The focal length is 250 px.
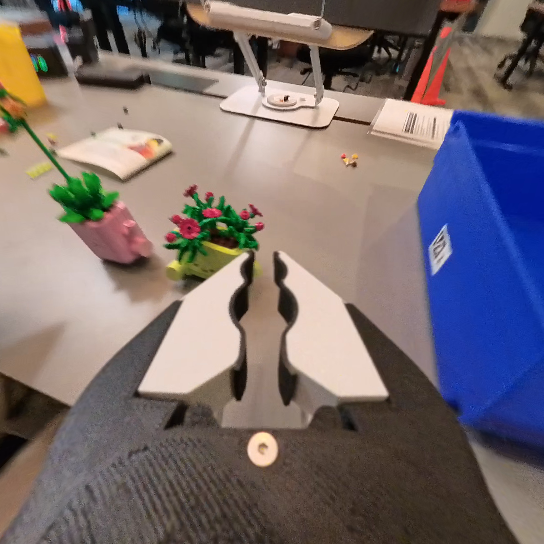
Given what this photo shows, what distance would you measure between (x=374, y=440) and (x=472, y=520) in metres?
0.02

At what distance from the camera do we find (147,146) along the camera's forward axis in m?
0.36

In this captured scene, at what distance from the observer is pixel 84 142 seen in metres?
0.38

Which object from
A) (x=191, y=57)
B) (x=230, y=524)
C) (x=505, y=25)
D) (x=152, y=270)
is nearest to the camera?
(x=230, y=524)

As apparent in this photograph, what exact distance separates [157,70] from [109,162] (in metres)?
0.47

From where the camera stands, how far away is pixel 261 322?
0.706 feet

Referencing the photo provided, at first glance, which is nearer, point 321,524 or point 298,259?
point 321,524

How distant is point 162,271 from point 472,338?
0.818ft

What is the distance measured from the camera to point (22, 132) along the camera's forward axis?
1.288 ft

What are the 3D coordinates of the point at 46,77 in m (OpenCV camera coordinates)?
(-0.511, -0.438, 0.557)

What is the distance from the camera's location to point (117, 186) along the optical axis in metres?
0.32

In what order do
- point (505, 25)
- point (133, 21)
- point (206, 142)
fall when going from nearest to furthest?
1. point (206, 142)
2. point (133, 21)
3. point (505, 25)

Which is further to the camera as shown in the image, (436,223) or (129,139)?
(129,139)

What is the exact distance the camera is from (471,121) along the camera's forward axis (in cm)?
27.5

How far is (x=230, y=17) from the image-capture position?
0.39 m

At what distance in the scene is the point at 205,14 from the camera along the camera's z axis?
16.26 inches

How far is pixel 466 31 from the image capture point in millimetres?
4819

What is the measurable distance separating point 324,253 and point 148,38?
3.70 m

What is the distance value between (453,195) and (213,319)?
0.25 meters

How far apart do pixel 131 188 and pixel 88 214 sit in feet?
0.46

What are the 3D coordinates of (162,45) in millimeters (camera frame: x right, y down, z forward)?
(-1173, -2422, 2688)

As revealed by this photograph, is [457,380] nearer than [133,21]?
Yes

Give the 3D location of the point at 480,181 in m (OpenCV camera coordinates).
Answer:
(0.149, -0.064, 0.186)
